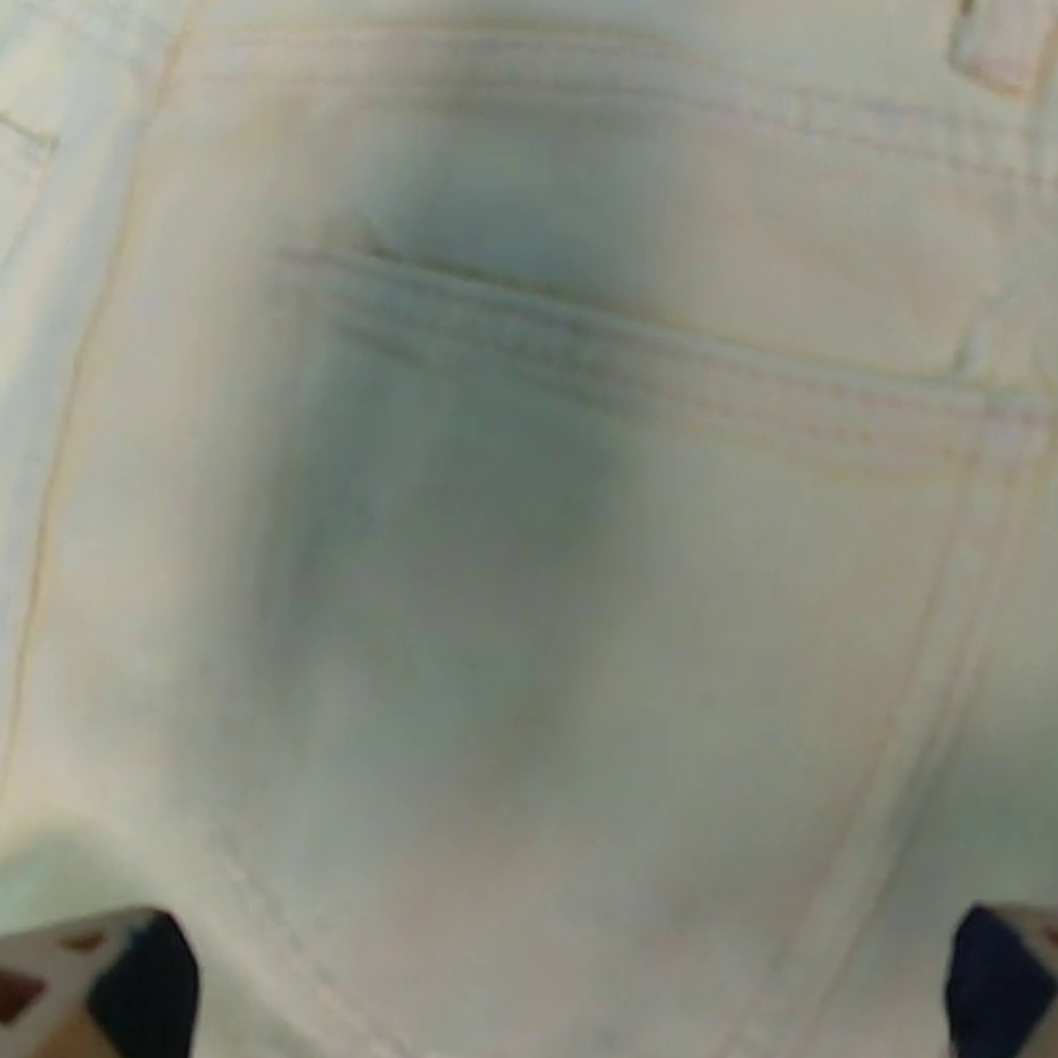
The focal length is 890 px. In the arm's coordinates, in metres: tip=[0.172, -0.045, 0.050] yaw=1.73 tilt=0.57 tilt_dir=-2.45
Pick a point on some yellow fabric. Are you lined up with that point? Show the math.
Yellow fabric: at (474, 443)
Going straight down, the gripper lands at: (674, 858)
Gap right in the image ≈ -0.031 m
Gap up in the image ≈ 0.063 m
Image right, in the arm's axes = (cos(yaw), sin(yaw)) = (cos(1.73), sin(1.73)) = (-0.159, 0.987)
Image up, in the arm's axes = (-sin(yaw), cos(yaw)) = (-0.987, -0.159)
Move = gap right × image right + gap up × image up = -0.031 × (-0.159, 0.987) + 0.063 × (-0.987, -0.159) = (-0.057, -0.041) m
Target = tip + move = (0.172, -0.045) + (-0.057, -0.041) = (0.115, -0.086) m
Length of the move = √((-0.057)² + (-0.041)²) = 0.070 m
Lined up (within 0.02 m)? 0.070 ≥ 0.02, so no
